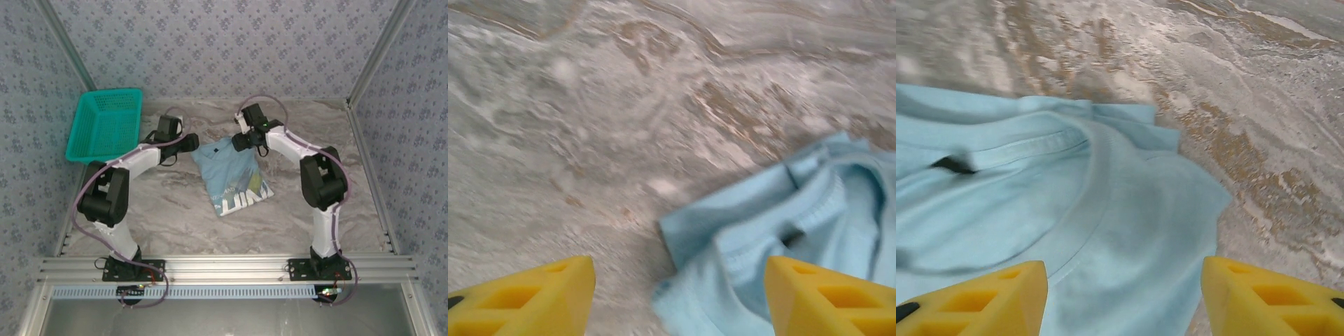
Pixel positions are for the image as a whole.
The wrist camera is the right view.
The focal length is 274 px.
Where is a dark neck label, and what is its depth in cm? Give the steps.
Position in the image: (952, 164)
Endpoints: (937, 160), (973, 169)
Apparent size = sqrt((973 - 937)**2 + (169 - 160)**2) = 37 px
Physical size ~ 2.3 cm
Distance = focal length * physical size / apparent size = 274 * 2.3 / 37 = 17.0 cm
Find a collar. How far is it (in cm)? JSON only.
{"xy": [1065, 143], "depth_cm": 16.1}
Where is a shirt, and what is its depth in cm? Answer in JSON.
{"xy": [1127, 231], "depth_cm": 15.0}
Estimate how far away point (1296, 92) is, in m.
0.179
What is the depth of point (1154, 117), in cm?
17.9
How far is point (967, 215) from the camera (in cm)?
15.5
